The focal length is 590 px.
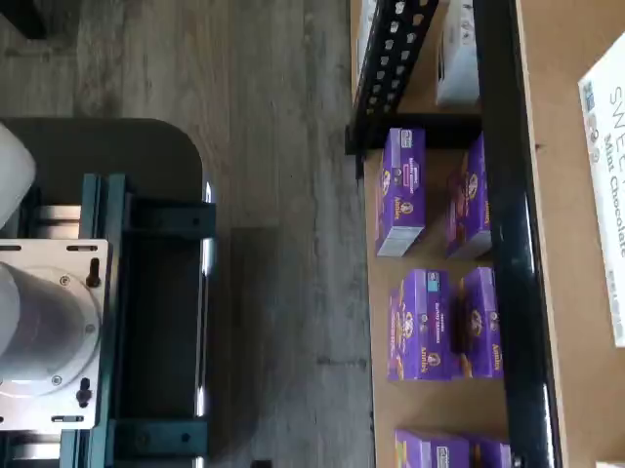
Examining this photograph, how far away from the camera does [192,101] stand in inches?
43.60

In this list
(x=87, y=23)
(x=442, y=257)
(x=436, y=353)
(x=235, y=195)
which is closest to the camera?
(x=436, y=353)

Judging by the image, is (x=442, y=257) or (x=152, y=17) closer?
(x=442, y=257)

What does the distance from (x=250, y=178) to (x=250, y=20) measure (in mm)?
327

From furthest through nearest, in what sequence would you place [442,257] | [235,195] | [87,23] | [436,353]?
[87,23], [235,195], [442,257], [436,353]

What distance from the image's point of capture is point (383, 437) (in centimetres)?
91.1

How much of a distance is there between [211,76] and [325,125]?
23.8cm

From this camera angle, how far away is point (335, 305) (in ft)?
3.351

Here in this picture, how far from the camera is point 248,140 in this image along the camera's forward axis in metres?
1.090

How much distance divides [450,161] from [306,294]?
0.339 meters

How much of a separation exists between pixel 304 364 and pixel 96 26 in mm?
757

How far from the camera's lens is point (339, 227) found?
41.49 inches

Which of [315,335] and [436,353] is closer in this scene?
[436,353]

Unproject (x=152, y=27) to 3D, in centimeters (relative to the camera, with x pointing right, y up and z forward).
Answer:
(-32.5, 41.9, 114.5)

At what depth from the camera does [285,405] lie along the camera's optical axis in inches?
38.74

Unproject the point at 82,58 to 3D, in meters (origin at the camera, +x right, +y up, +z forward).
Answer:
(-0.452, 0.354, 1.125)

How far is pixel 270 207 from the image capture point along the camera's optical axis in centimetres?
105.8

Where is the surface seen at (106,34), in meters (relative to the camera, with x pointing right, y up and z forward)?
(-0.411, 0.404, 1.139)

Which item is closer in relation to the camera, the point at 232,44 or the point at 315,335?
the point at 315,335

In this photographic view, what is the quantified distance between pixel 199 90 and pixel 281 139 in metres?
0.185

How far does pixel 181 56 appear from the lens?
3.711ft

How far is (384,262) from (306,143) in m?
0.281

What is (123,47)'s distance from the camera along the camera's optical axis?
1.133 metres
